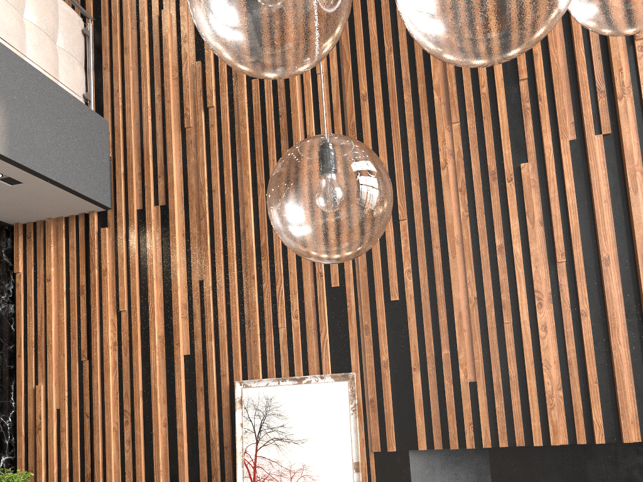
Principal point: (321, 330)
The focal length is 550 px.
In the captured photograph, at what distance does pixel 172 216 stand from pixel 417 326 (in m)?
1.68

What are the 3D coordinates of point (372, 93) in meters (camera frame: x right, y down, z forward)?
(0.30, -1.41, 3.27)

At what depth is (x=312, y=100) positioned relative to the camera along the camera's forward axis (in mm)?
3348

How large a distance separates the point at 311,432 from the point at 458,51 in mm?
2587

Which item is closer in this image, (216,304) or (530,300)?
(530,300)

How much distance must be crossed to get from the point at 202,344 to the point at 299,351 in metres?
0.63

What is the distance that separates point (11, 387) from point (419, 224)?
286cm

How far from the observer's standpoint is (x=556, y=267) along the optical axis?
2.92m

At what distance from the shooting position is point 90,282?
3631mm

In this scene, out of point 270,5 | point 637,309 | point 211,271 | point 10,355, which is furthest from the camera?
point 10,355

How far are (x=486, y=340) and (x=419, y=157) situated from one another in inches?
44.0

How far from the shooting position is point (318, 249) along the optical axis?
99 cm

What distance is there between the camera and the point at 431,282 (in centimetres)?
308

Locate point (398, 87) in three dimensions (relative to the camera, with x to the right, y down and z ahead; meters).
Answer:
(0.45, -1.43, 3.23)

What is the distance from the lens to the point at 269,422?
3.18 meters

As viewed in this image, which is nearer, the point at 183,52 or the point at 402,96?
the point at 402,96

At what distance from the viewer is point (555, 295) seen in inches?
115

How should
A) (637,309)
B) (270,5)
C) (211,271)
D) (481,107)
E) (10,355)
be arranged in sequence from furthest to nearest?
1. (10,355)
2. (211,271)
3. (481,107)
4. (637,309)
5. (270,5)

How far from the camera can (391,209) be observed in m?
1.02

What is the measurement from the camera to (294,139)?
3.32 m

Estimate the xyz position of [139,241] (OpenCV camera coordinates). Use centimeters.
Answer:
(-118, -58, 357)

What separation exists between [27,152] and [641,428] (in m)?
3.49

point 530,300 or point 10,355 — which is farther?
point 10,355
